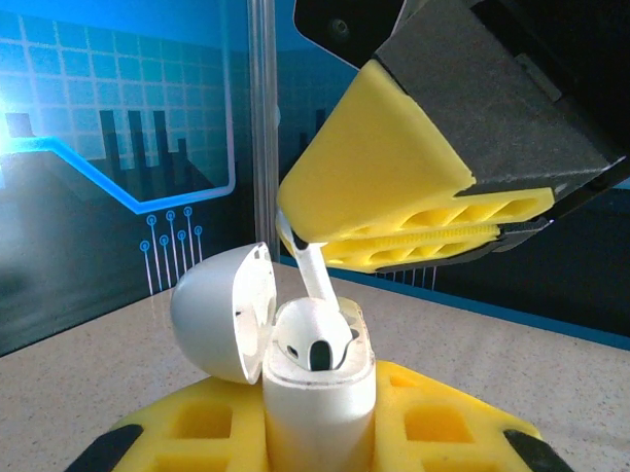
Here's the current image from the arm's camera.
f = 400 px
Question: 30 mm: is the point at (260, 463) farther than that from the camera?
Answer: Yep.

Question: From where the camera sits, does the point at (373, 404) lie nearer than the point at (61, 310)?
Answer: Yep.

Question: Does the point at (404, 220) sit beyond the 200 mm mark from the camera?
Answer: Nope.

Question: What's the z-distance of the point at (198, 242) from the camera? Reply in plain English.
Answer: The point at (198, 242) sits about 737 mm away.

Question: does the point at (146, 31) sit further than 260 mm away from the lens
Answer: Yep.

